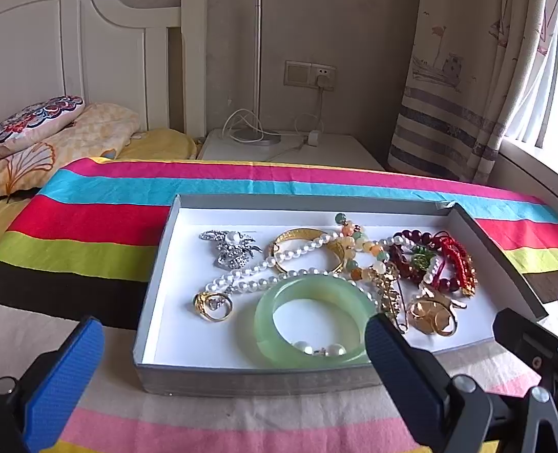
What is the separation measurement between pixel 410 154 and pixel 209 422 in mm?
829

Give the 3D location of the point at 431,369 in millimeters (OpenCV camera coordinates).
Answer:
(44, 40, 76)

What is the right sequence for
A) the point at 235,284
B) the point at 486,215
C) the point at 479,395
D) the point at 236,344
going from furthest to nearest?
1. the point at 486,215
2. the point at 235,284
3. the point at 236,344
4. the point at 479,395

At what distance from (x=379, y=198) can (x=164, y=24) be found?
89.7 cm

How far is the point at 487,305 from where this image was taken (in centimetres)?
22.1

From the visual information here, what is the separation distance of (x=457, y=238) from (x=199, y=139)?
0.873 metres

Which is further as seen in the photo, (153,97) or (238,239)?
(153,97)

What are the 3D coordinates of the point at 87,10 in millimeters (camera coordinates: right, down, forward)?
(-594, -724, 714)

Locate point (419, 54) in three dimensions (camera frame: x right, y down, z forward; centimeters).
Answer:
(40.6, -47.0, 72.0)

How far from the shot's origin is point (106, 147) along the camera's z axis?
72.7 centimetres

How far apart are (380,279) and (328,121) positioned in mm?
927

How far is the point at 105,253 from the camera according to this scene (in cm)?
23.2

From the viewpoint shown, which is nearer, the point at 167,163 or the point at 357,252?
the point at 357,252

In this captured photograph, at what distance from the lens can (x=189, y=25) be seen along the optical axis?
0.794 m

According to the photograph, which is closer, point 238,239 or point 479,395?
point 479,395

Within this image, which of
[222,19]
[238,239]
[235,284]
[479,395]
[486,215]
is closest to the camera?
[479,395]

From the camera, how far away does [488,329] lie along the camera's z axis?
0.199m

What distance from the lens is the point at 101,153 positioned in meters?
0.696

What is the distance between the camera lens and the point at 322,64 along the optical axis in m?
0.951

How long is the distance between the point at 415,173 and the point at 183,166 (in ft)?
2.149

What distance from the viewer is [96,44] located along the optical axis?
0.786 meters

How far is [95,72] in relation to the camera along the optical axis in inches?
33.04

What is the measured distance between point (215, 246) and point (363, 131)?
0.977m
